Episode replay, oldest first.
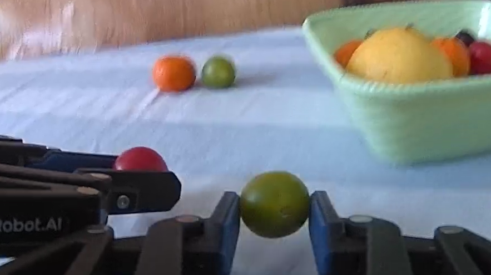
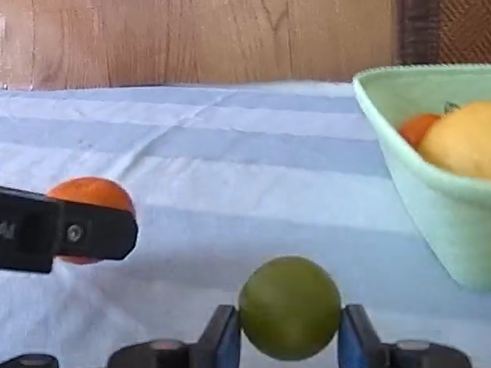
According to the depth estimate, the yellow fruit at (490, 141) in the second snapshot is 22.0 centimetres from the camera.
